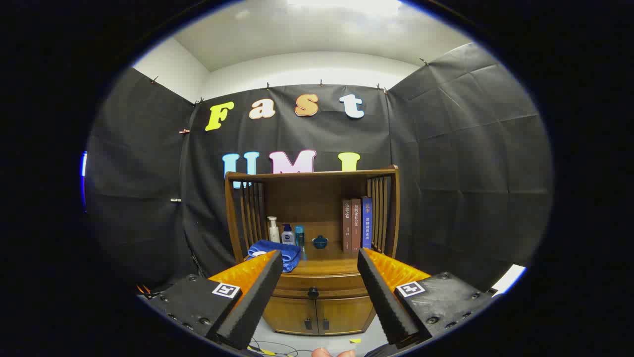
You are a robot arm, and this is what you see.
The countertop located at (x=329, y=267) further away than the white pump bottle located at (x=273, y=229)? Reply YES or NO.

NO

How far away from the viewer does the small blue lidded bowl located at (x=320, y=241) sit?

Close to 691 millimetres.

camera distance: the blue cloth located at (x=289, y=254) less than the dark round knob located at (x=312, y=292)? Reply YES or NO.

NO

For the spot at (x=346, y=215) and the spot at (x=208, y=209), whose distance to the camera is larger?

The spot at (x=208, y=209), I'd say.

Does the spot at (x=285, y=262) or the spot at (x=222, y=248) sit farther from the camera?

It would be the spot at (x=222, y=248).

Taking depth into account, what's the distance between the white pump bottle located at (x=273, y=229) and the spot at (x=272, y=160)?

660 millimetres or so.

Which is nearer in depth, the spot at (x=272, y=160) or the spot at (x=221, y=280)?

The closer one is the spot at (x=221, y=280).

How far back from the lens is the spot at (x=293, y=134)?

Approximately 1168 millimetres.

